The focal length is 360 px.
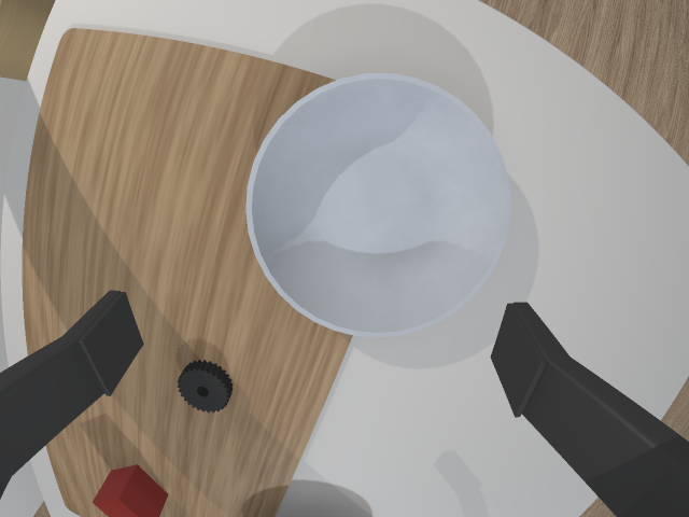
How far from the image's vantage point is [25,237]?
19.4 cm

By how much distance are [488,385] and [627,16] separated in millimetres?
1242

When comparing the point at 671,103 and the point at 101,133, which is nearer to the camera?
the point at 101,133

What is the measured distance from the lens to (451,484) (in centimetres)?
27.0

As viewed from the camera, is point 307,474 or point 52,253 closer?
point 52,253

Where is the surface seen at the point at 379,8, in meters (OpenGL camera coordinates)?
(0.020, 0.144, -0.169)

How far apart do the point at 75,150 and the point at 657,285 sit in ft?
1.513

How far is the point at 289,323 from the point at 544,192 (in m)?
0.183

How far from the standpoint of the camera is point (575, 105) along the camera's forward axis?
186 millimetres

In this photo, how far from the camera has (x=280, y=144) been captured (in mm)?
167

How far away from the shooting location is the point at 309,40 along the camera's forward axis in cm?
17.4

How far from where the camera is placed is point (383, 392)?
0.776ft

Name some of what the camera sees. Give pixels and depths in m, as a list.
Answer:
- bowl [378,205]: 0.194 m
- gear [209,379]: 0.213 m
- cube [130,494]: 0.224 m

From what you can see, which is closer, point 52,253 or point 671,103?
point 52,253

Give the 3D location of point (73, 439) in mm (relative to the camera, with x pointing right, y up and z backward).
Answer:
(-268, -179, -248)

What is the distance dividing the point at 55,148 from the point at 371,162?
21.4 centimetres

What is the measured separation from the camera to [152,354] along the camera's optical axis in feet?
0.725

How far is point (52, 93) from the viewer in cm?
16.8
